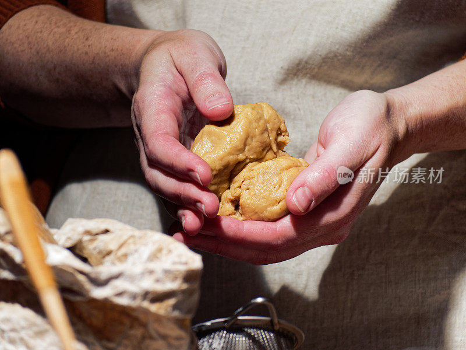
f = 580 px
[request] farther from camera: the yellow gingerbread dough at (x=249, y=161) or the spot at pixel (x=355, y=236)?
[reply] My answer is the spot at pixel (x=355, y=236).
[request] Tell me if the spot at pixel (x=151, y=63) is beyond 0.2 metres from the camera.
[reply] Yep
